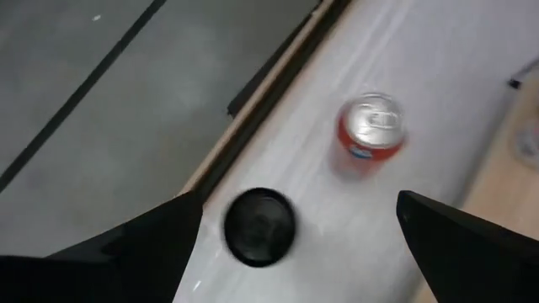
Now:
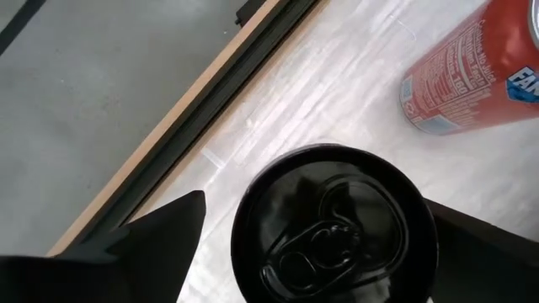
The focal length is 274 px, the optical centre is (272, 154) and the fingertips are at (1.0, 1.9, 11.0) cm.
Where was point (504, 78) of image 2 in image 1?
[348, 149]
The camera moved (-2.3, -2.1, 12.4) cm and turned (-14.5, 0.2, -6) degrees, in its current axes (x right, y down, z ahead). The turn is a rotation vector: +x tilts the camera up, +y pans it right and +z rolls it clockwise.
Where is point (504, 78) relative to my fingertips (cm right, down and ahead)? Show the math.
In image 1: (348, 149)
Lens distortion: small
Without the rotation = (348, 149) rotated by (14.5, -0.2, 6) degrees = (353, 86)
Parallax in x = 353 - 504 = -151 px
Pixels from centre = 353 - 272 = 81 px
Depth = (focal length × move right - pixels from centre × move ahead) / parallax = (274 × (-2.3) - 81 × 12.4) / (-151) = (-630.2 - 1004.4) / (-151) = -1634.6 / (-151) = 10.8 cm
Right of the camera ≈ 9.3 cm
Down from the camera ≈ -3.0 cm
From the fingertips = (right, down, depth) - fingertips = (9.3, -3.0, 10.8) - (1.0, 1.9, 11.0) = (8.3, -4.9, -0.2) cm
Would the fingertips close on that exact spot? no
